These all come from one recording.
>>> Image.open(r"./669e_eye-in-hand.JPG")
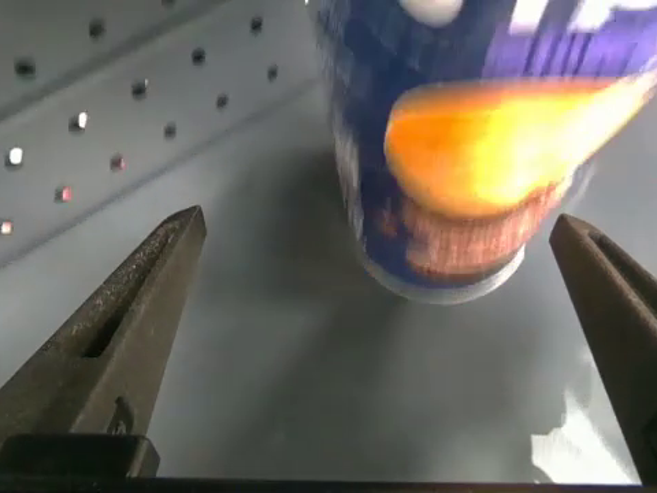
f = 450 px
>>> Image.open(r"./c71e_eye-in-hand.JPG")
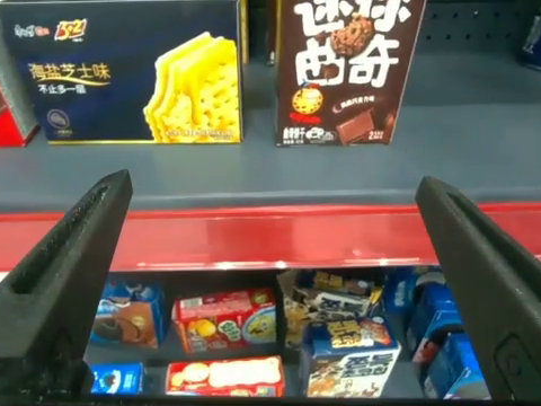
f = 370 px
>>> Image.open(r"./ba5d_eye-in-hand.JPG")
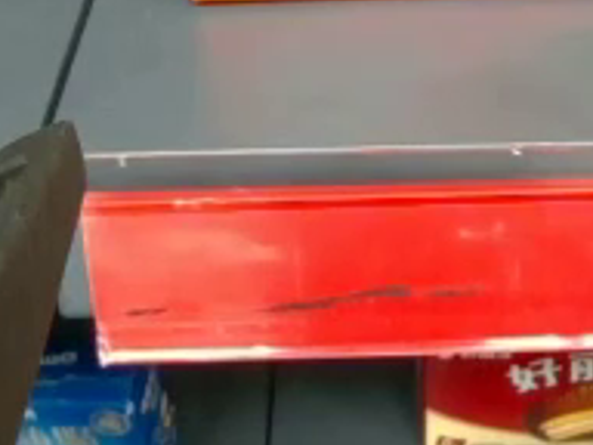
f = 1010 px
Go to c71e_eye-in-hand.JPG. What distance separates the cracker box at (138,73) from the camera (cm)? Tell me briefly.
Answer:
Looking through the camera, the cracker box at (138,73) is about 25.1 centimetres away.
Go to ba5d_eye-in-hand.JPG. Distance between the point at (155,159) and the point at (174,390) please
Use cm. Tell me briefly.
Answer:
As the crow flies, the point at (155,159) to the point at (174,390) is 46.5 centimetres.
